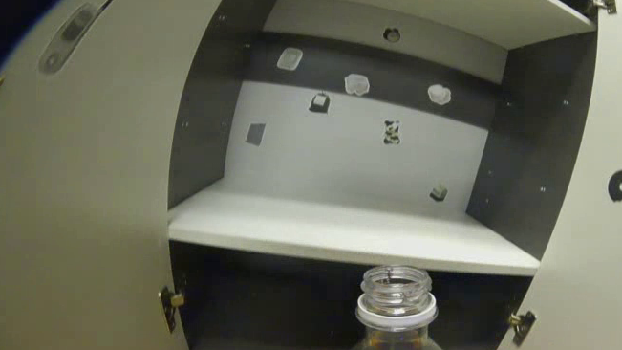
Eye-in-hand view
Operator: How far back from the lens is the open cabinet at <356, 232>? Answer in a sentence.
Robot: It's 33.8 centimeters away.
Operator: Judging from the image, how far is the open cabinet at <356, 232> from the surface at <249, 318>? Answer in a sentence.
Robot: It comes to 21.8 centimeters.
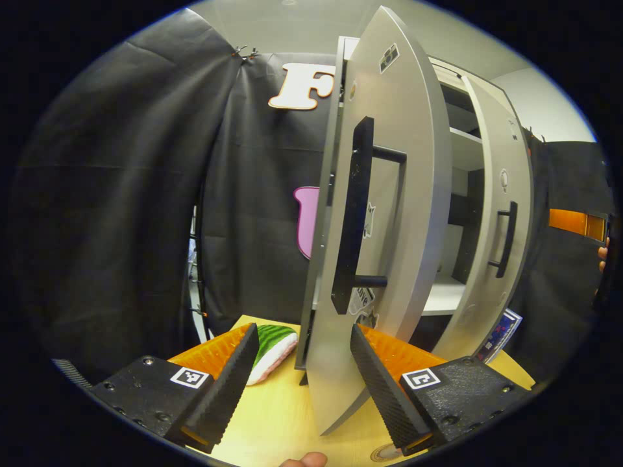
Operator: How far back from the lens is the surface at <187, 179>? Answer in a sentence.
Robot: It's 50.0 centimeters away.
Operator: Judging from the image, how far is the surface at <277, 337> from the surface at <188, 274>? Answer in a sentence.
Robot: It comes to 40.4 centimeters.
